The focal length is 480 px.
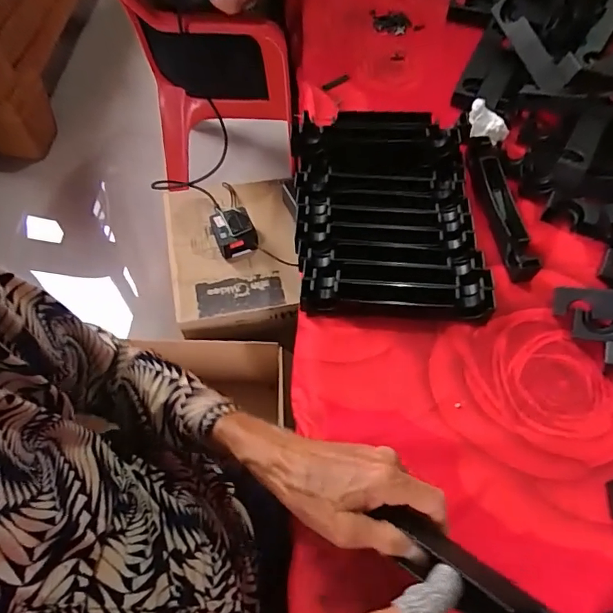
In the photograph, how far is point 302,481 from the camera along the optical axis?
13.35 inches

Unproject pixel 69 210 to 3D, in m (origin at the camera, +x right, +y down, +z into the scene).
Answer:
(-0.857, -0.348, 1.736)

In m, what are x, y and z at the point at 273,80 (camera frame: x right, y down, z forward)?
(-0.060, -0.403, 0.853)

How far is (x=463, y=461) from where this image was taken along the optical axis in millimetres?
431

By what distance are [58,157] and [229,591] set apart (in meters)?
1.641

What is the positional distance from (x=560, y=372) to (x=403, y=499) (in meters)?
0.246

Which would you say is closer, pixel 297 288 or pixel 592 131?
pixel 592 131

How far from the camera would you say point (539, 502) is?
1.351 ft

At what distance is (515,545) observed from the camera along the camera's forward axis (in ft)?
1.286

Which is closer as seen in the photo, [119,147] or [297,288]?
[297,288]

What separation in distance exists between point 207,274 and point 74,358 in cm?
53.1

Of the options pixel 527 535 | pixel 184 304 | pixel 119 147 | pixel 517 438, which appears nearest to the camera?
pixel 527 535

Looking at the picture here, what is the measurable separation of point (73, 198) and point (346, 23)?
1267mm

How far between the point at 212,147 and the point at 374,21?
0.662 meters

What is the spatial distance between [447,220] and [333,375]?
0.765 feet

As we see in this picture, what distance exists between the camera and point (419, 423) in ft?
1.480

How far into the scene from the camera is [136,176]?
5.488 ft

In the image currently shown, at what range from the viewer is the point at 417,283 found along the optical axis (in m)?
0.496

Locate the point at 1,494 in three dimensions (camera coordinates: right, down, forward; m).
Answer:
(-0.157, 0.097, 0.247)

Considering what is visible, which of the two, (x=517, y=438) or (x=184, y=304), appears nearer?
(x=517, y=438)

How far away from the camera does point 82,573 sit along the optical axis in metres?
0.297

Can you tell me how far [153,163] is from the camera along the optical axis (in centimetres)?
162.3

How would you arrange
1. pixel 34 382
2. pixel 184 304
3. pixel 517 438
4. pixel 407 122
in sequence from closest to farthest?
1. pixel 34 382
2. pixel 517 438
3. pixel 407 122
4. pixel 184 304
